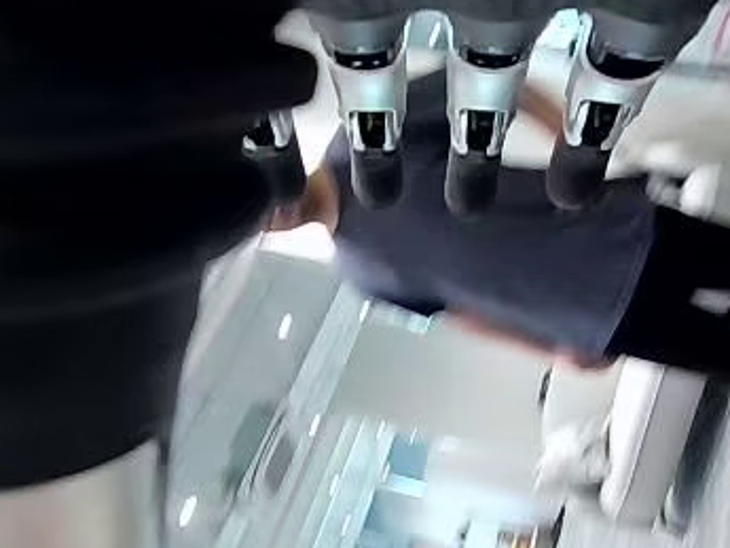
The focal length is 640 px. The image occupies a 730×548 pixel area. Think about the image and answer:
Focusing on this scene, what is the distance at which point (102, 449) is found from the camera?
0.074 metres

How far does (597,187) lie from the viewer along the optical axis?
14.1 cm

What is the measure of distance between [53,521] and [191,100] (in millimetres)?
53

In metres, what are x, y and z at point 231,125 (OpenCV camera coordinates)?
(-0.012, -0.014, 0.061)

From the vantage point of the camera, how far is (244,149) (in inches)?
2.66

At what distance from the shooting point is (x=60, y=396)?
0.069 m

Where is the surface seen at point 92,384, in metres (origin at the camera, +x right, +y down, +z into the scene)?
(-0.029, 0.012, 0.069)

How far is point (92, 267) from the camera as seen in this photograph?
0.201 ft

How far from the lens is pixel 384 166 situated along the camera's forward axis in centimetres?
13.8

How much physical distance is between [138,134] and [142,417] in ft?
0.111

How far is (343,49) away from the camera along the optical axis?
0.342 ft

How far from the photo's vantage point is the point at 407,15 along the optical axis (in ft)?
0.268

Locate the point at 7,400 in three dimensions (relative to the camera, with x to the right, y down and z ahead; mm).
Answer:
(-37, 13, 67)

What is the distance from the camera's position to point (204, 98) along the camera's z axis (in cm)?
5.7
